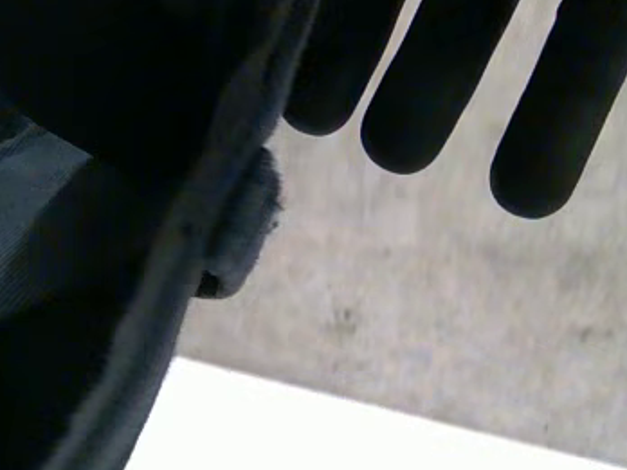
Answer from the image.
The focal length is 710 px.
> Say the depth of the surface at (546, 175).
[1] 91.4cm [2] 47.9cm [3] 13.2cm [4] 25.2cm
3
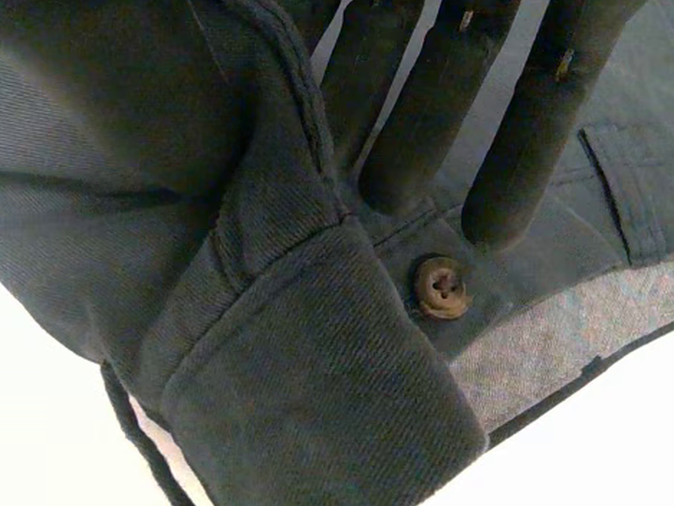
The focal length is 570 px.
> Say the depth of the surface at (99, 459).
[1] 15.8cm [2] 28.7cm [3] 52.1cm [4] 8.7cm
1
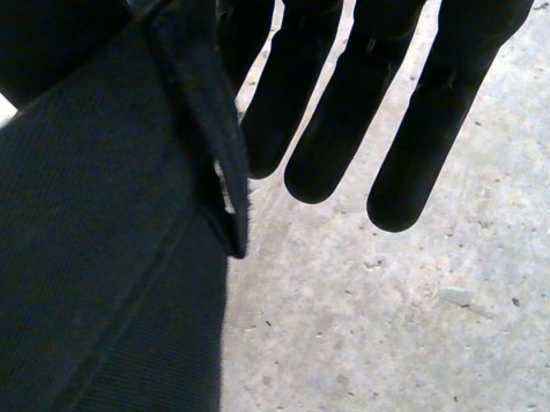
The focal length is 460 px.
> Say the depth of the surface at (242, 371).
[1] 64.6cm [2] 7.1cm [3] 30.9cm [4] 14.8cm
1
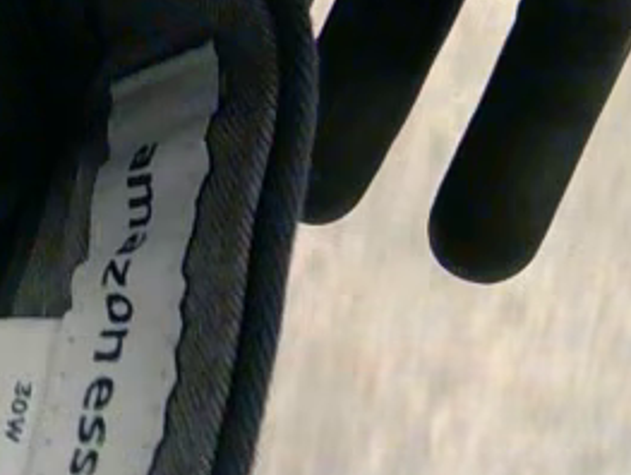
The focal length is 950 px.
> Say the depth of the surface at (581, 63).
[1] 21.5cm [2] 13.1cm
2
